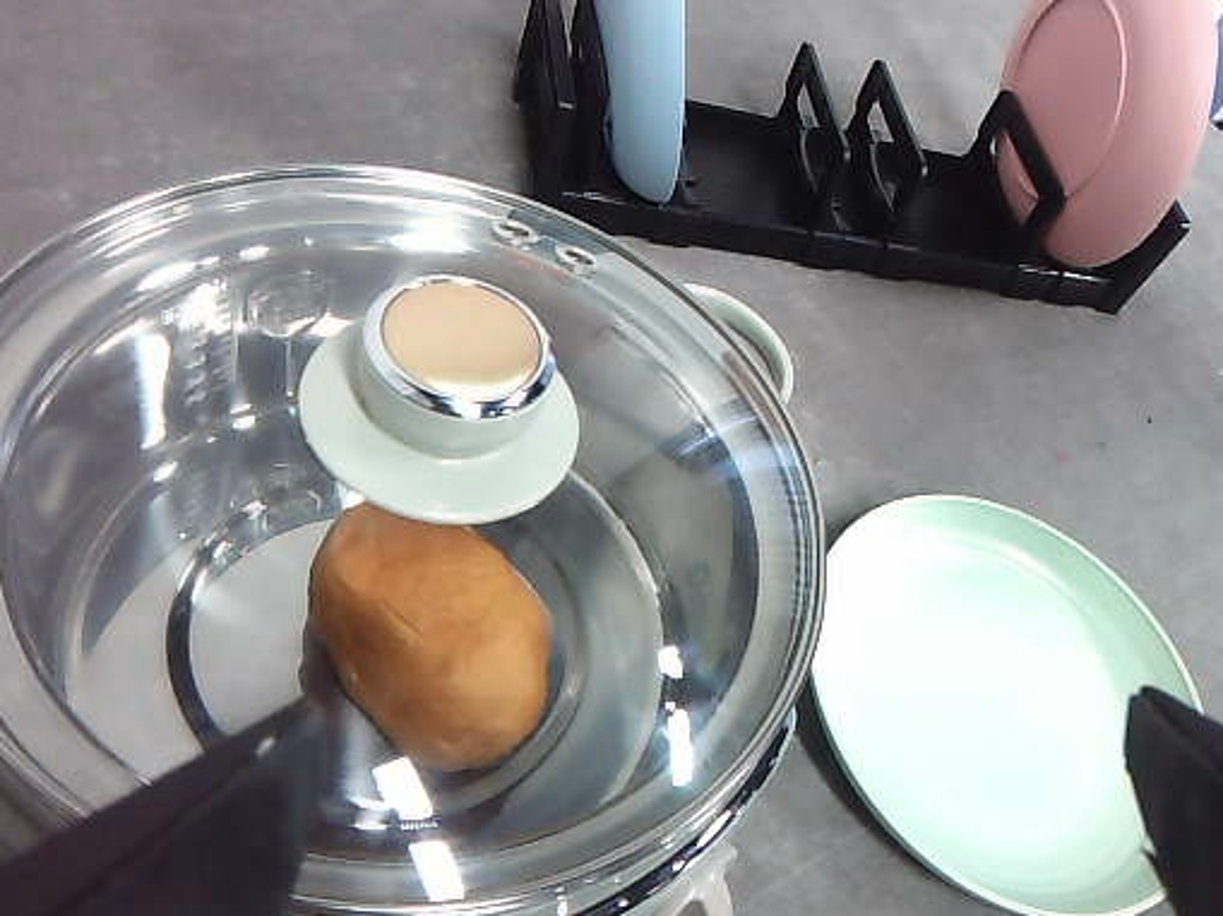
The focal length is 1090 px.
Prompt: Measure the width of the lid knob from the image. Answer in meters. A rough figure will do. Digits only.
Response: 0.06

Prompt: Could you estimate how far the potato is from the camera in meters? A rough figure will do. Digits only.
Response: 0.32

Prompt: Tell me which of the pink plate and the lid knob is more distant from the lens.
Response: pink plate

